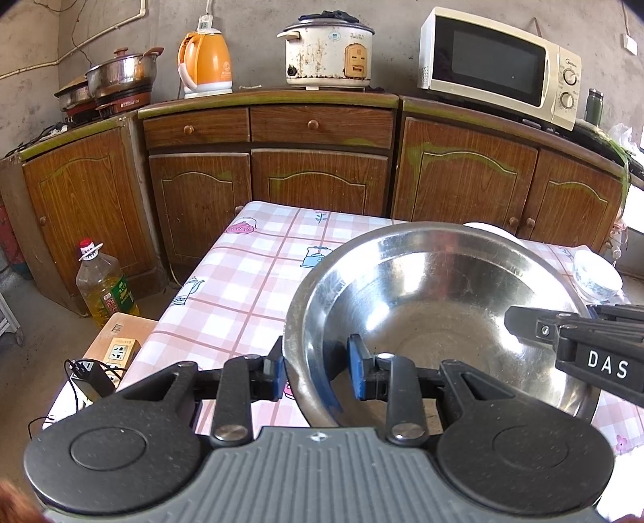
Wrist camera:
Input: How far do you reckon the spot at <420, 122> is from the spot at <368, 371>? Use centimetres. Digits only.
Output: 69.1
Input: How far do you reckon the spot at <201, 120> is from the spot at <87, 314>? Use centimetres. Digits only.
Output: 85.9
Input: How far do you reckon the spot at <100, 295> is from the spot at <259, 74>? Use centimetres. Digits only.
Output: 102.9
